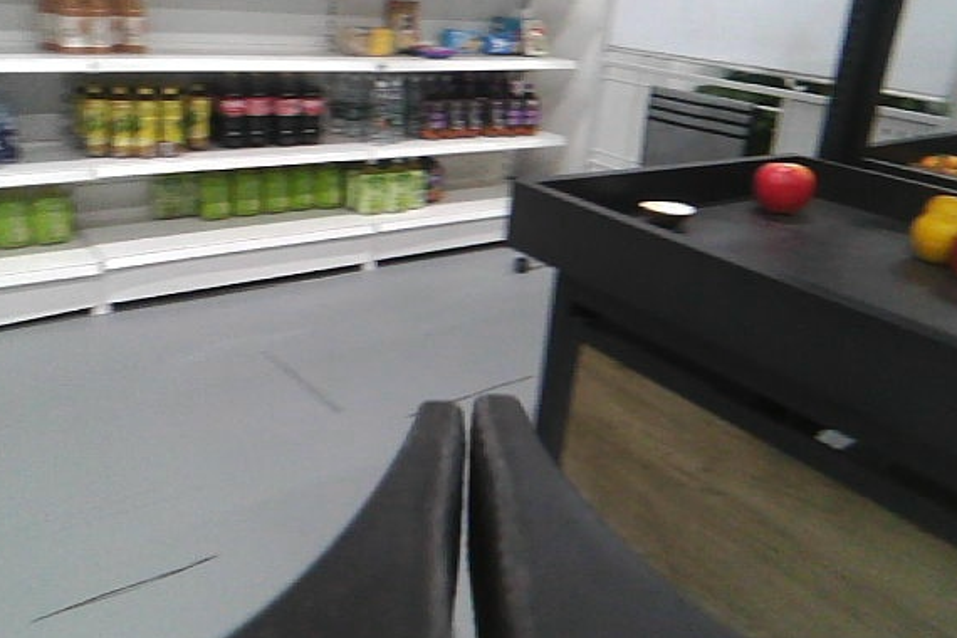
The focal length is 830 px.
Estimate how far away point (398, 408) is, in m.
2.087
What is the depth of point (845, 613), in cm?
94.3
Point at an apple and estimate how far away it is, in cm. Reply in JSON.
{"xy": [784, 185], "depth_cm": 139.2}
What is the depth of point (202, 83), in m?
2.814
